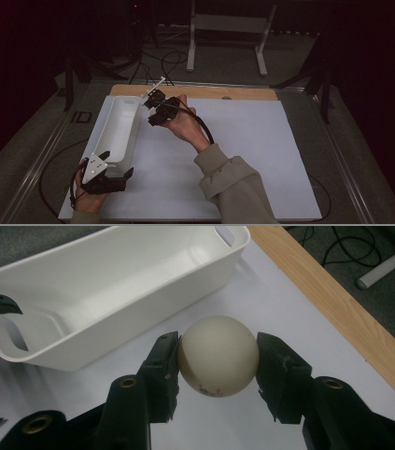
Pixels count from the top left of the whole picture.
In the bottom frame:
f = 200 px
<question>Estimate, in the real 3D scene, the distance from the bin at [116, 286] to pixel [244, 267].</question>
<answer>0.208 m</answer>
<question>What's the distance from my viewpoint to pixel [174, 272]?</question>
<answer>0.317 m</answer>
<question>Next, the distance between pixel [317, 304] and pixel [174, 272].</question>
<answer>0.254 m</answer>
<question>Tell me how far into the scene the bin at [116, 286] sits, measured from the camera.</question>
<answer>0.297 m</answer>
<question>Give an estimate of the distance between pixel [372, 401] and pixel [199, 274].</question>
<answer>0.305 m</answer>
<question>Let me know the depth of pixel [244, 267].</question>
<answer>0.340 m</answer>
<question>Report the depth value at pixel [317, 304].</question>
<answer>0.356 m</answer>
